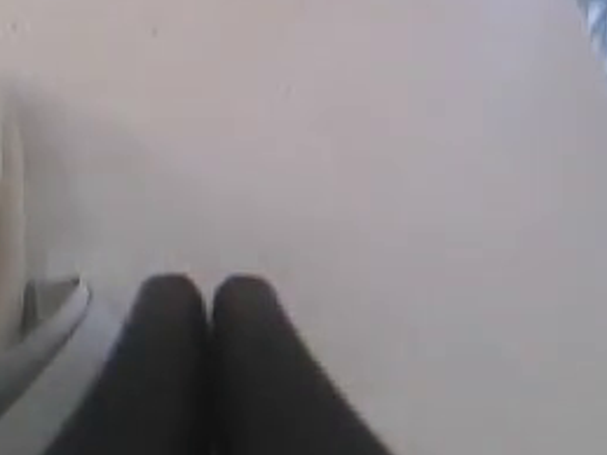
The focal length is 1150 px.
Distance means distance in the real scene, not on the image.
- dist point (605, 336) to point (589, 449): 0.064 m
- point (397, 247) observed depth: 0.585 m
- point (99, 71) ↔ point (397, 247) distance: 0.200 m
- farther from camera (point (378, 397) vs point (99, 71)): Point (99, 71)
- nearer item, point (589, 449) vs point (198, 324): Point (198, 324)
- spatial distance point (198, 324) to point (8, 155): 0.446 m
